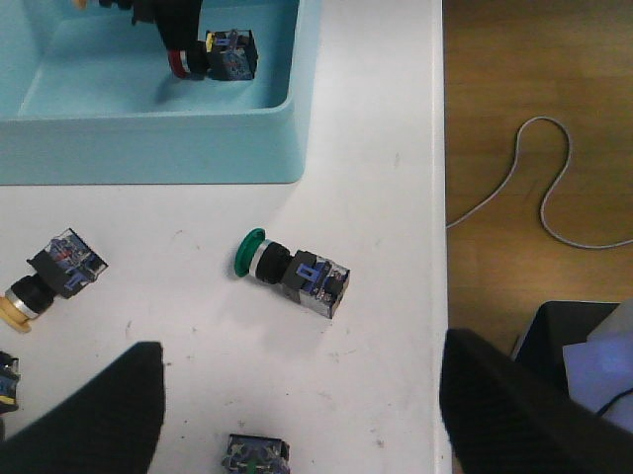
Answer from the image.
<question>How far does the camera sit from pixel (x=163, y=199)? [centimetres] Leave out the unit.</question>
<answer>40.9</answer>
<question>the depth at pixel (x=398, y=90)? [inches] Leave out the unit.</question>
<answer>17.2</answer>
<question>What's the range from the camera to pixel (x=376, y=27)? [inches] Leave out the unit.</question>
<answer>18.7</answer>
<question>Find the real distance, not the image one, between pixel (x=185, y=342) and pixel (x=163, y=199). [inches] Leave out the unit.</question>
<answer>4.9</answer>
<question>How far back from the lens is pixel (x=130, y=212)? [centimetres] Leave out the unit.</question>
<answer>40.7</answer>
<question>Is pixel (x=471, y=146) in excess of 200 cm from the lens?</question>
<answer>no</answer>
